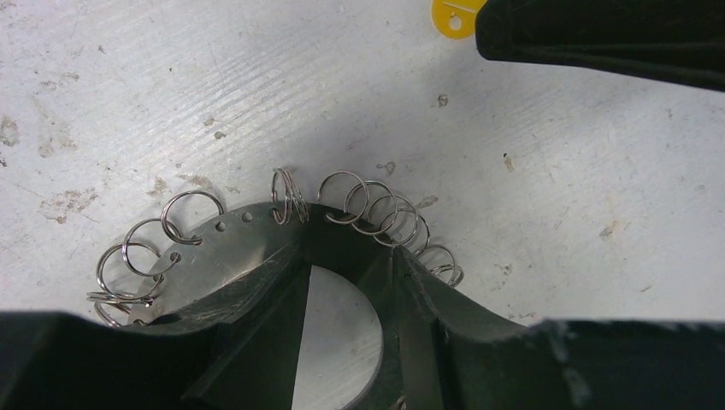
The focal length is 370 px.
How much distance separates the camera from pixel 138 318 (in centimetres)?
15.8

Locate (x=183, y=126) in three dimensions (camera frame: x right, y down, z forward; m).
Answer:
(-0.070, -0.033, 0.146)

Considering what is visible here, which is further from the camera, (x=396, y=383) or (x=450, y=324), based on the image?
(x=396, y=383)

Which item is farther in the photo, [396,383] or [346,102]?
[396,383]

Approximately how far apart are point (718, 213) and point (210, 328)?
250 millimetres

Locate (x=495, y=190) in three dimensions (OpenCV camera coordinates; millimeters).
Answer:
(62, -9, 171)

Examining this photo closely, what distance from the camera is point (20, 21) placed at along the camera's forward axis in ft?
0.431

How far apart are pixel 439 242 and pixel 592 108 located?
0.308ft

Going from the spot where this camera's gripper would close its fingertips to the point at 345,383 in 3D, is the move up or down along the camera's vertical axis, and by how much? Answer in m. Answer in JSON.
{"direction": "down", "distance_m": 0.068}

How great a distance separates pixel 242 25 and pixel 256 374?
0.413ft

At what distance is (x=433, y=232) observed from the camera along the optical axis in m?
0.170

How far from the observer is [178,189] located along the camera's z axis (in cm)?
15.0

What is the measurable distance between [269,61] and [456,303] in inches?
4.57

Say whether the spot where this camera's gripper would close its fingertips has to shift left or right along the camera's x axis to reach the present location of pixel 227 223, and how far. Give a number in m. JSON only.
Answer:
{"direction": "left", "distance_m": 0.051}

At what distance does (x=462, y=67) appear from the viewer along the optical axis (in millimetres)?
158

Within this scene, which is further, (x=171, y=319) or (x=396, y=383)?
(x=396, y=383)

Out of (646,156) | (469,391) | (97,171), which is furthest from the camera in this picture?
(646,156)

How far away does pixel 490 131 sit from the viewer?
165mm

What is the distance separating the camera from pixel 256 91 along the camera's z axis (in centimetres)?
14.8

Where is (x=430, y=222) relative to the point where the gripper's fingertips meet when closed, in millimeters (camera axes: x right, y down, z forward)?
(37, -11, 20)

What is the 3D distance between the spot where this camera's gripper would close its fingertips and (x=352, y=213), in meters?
0.020

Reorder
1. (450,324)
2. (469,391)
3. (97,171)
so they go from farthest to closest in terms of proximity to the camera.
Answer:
(97,171), (450,324), (469,391)

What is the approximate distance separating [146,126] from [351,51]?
87mm

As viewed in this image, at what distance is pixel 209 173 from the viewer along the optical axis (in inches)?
5.94

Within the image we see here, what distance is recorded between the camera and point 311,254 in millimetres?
162

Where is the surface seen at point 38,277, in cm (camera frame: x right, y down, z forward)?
(-13.1, 2.8, 14.9)
